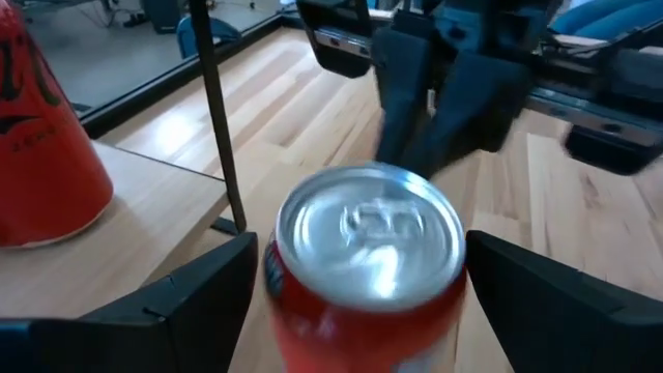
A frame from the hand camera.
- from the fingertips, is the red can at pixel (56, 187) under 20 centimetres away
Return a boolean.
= True
